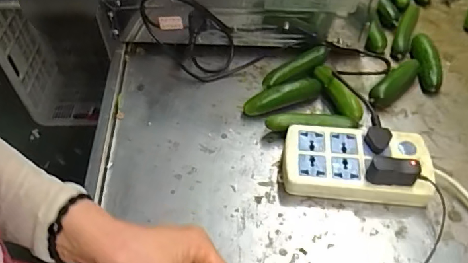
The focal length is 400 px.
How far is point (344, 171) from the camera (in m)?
0.513
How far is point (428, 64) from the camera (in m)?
0.648
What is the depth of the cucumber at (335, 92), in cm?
61.6
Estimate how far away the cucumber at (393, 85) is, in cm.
63.1
